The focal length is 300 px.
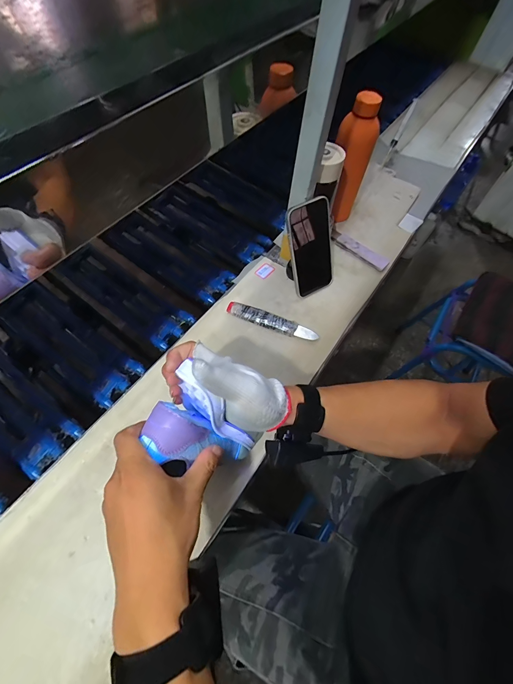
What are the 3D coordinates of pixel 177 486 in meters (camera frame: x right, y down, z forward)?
(-0.072, 0.131, 0.273)

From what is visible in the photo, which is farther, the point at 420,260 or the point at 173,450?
the point at 420,260

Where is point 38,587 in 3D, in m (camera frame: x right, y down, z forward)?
(-0.256, 0.289, 0.352)

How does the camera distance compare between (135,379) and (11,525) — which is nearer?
(11,525)

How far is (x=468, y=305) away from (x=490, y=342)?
0.629 feet

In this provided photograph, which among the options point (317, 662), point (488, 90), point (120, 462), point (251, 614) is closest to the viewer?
point (120, 462)

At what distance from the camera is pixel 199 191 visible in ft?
2.408

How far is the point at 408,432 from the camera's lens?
0.364 metres

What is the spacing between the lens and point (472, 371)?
126.4 centimetres

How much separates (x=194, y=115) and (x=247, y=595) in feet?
2.491

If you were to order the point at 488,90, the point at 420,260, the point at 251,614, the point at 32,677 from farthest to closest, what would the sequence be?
the point at 420,260 > the point at 488,90 > the point at 251,614 > the point at 32,677

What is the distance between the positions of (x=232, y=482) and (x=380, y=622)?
22.0 centimetres

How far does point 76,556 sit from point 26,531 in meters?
0.071

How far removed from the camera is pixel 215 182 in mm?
760

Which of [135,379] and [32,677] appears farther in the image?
[135,379]

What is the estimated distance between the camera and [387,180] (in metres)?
0.736

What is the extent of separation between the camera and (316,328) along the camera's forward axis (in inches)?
20.78

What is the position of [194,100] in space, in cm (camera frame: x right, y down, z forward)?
(-9.3, -36.0, 44.7)

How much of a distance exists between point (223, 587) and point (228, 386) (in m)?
0.415

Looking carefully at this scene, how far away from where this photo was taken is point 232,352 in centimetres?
51.7

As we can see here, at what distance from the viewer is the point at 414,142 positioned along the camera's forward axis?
2.769 feet

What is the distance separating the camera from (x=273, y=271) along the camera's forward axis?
587 millimetres

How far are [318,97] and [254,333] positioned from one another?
33.2 cm
